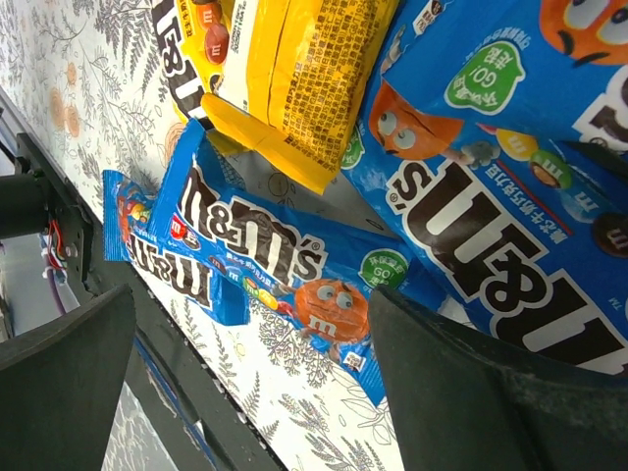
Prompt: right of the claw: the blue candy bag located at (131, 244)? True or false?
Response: false

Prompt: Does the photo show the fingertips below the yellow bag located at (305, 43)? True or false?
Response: True.

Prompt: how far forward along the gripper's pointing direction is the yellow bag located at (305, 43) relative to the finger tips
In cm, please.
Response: 4.5 cm in the pointing direction.

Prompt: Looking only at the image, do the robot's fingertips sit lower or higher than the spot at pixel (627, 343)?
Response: In the image, the robot's fingertips appear higher than the spot at pixel (627, 343).

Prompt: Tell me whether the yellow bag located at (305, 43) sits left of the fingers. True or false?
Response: false

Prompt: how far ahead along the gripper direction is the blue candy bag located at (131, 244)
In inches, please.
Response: Approximately 3.4 in.

